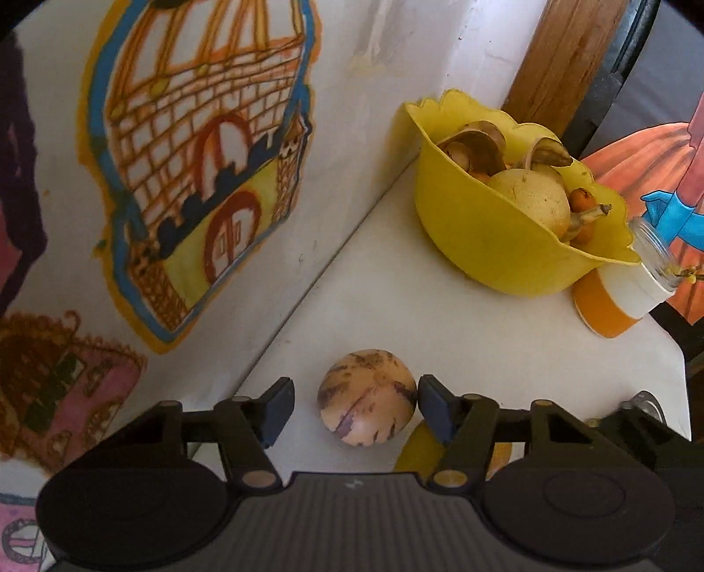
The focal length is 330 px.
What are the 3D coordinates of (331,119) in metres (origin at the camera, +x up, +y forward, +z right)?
(0.070, 0.108, -0.008)

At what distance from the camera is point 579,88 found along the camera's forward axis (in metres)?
0.209

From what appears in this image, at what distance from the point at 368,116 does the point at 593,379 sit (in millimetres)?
265

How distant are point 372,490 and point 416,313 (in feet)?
0.552

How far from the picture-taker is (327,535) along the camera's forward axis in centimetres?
4.4

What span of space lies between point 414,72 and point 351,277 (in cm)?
15.1

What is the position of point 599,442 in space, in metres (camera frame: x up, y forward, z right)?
(-0.035, 0.061, 0.063)

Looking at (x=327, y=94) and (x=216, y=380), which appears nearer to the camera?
(x=327, y=94)

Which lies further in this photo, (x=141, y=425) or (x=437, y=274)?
(x=437, y=274)

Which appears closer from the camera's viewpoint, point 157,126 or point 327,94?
point 157,126

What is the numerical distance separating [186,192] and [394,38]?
131 millimetres

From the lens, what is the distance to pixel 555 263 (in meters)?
0.171

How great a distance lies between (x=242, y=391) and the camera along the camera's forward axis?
15.9 centimetres

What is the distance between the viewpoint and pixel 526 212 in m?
0.159

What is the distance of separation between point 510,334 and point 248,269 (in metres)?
0.195

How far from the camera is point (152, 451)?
0.206 feet

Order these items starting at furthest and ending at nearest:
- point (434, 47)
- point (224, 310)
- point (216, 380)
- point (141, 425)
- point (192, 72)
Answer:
point (434, 47)
point (216, 380)
point (224, 310)
point (141, 425)
point (192, 72)

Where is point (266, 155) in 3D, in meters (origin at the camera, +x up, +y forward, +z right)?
(0.042, 0.082, -0.025)

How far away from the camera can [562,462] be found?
0.056 m

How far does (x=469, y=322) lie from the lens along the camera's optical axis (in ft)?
0.733

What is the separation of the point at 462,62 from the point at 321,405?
0.336 metres

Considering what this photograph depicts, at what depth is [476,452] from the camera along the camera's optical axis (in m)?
0.068

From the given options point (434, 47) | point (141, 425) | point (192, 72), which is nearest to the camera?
point (192, 72)
